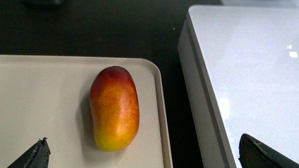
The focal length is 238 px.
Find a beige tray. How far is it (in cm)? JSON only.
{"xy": [16, 114], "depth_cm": 32.2}
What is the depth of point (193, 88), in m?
0.301
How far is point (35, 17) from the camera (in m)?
0.473
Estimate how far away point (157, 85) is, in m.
0.353
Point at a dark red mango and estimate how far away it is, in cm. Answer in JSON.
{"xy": [113, 108], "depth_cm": 26.8}
